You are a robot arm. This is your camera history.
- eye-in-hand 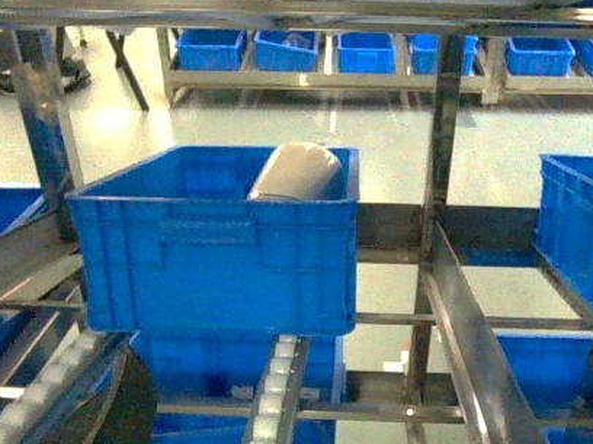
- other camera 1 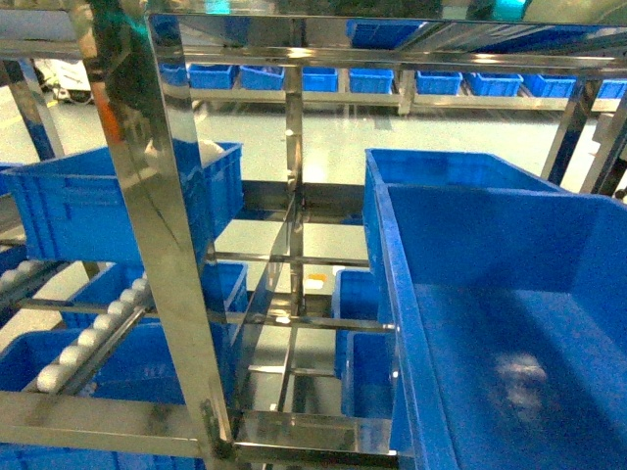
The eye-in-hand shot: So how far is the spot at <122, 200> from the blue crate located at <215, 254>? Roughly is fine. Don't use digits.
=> Eleven centimetres
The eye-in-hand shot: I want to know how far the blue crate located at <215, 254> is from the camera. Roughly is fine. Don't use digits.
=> Sixty-five centimetres
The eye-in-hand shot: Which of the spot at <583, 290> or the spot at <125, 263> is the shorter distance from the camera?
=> The spot at <125, 263>
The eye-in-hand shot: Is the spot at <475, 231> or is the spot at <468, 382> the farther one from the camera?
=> The spot at <475, 231>
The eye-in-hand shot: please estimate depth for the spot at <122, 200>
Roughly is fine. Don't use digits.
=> Sixty-three centimetres
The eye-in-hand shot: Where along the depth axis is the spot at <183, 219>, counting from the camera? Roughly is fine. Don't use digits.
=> Sixty-three centimetres
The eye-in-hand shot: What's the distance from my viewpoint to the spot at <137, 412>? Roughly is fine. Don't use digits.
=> Nine centimetres
